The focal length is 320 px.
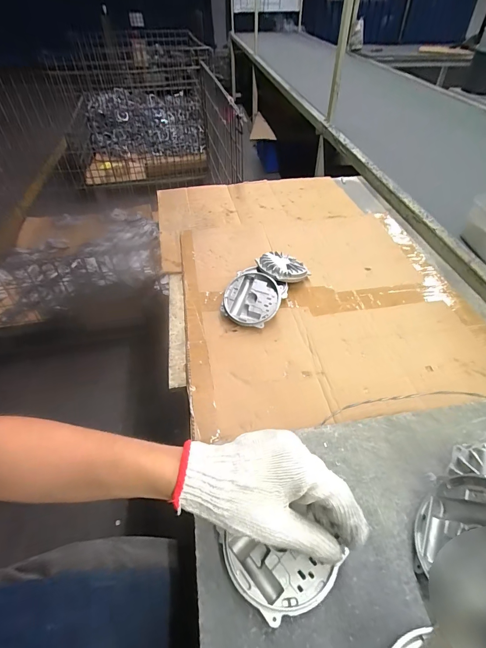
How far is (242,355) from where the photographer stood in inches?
22.66

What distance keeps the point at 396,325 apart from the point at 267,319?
0.249 metres

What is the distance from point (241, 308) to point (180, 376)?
0.575 feet

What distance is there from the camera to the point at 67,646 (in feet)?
1.145

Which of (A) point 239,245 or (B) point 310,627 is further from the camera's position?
(A) point 239,245

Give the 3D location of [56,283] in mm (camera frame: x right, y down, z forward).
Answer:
(-838, -181, 1474)

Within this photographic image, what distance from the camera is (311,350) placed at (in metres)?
0.586

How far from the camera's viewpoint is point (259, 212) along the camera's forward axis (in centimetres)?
94.7

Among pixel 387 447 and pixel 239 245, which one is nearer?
pixel 387 447

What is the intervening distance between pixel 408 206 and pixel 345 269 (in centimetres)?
35.6

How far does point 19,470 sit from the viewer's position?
30.3 centimetres

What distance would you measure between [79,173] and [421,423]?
235.2 centimetres

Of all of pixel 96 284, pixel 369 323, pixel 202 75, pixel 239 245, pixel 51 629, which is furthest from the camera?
pixel 202 75

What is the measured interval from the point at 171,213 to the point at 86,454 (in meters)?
0.782

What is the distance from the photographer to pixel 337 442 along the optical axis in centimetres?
39.7

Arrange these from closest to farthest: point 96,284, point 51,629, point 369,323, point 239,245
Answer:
point 51,629, point 369,323, point 239,245, point 96,284

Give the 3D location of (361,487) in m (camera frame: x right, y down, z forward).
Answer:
(0.133, 0.183, 0.362)

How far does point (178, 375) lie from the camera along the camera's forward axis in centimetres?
56.2

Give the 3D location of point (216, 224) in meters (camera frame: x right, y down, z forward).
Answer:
(-0.072, -0.267, 0.873)

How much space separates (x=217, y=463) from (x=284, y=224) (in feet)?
2.406

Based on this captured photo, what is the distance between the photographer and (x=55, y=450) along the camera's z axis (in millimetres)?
307

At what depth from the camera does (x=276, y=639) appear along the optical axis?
280mm

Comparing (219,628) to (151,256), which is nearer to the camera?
(219,628)
